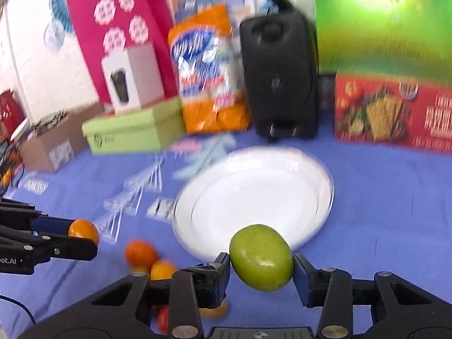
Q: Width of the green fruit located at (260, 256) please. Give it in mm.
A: Roughly 31mm.
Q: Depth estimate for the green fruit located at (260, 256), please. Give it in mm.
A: Close to 126mm.
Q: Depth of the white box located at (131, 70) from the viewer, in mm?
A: The camera is 446mm from the white box located at (131, 70).
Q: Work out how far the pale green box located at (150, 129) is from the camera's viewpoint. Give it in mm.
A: Maybe 469mm.
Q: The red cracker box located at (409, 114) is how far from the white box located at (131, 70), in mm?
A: About 538mm, straight-line.
